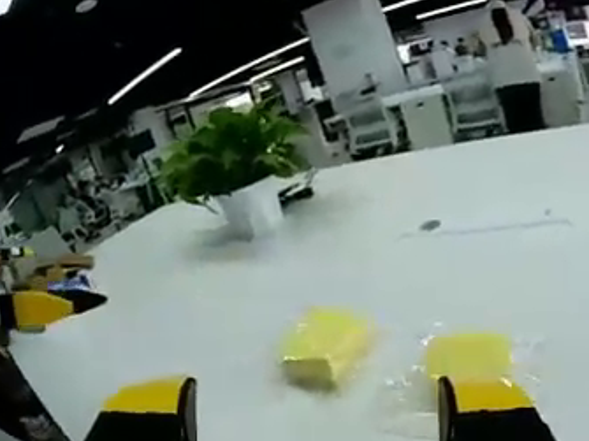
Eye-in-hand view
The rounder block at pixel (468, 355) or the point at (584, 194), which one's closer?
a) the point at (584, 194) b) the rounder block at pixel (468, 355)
b
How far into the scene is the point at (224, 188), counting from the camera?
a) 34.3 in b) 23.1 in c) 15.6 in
a
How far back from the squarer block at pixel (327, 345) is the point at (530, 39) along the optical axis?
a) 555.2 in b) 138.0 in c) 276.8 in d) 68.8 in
d
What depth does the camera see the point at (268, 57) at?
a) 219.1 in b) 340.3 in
a
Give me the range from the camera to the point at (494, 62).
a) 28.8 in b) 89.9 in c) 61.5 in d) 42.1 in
b
